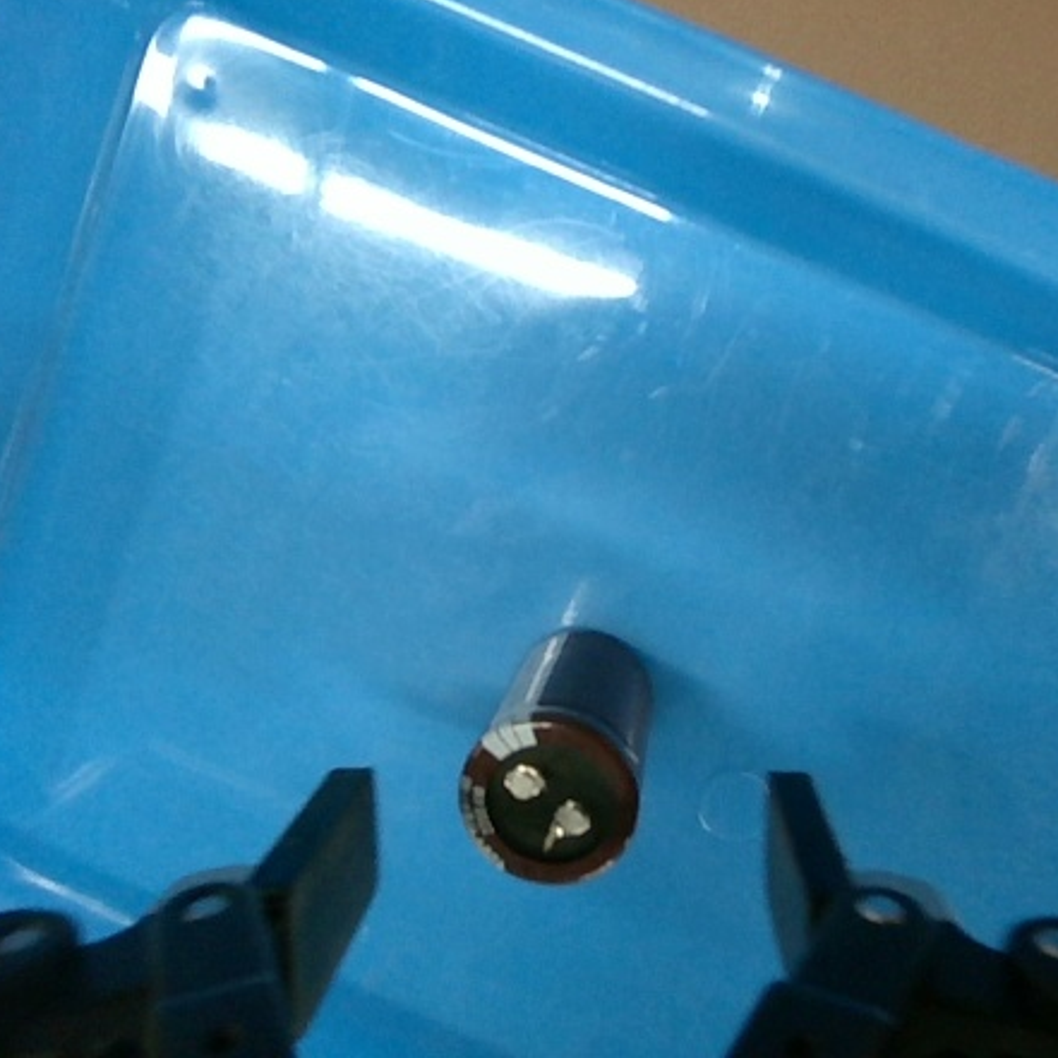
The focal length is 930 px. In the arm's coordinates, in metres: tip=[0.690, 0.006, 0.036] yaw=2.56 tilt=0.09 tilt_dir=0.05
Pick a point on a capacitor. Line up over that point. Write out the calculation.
Capacitor: pixel (555, 752)
Going straight down, the gripper lands at: (568, 844)
Offset right in the image ≈ 0.000 m
Offset up in the image ≈ 0.022 m
Image right, in the arm's axes = (cos(yaw), sin(yaw)) = (cos(2.56), sin(2.56)) = (-0.836, 0.549)
Image up, in the arm's axes = (-sin(yaw), cos(yaw)) = (-0.549, -0.836)
Move = offset right × image right + offset up × image up = 0.000 × (-0.836, 0.549) + 0.022 × (-0.549, -0.836) = (-0.012, -0.018) m
Goal = tip + move = (0.690, 0.006) + (-0.012, -0.018) = (0.678, -0.012) m
Distance to move = √((-0.012)² + (-0.018)²) = 0.022 m
Lined up before the move (within 0.02 m)? 0.022 ≥ 0.02, so no
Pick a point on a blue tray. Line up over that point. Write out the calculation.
Blue tray: pixel (932, 457)
Going straight down, the gripper lands at: (568, 844)
Offset right in the image ≈ 0.070 m
Offset up in the image ≈ 0.065 m
Image right, in the arm's axes = (cos(yaw), sin(yaw)) = (cos(2.56), sin(2.56)) = (-0.836, 0.549)
Image up, in the arm's axes = (-sin(yaw), cos(yaw)) = (-0.549, -0.836)
Move = offset right × image right + offset up × image up = 0.070 × (-0.836, 0.549) + 0.065 × (-0.549, -0.836) = (-0.094, -0.016) m
Goal = tip + move = (0.690, 0.006) + (-0.094, -0.016) = (0.596, -0.010) m
Distance to move = √((-0.094)² + (-0.016)²) = 0.095 m
Lined up before the move (within 0.02 m)? 0.095 ≥ 0.02, so no
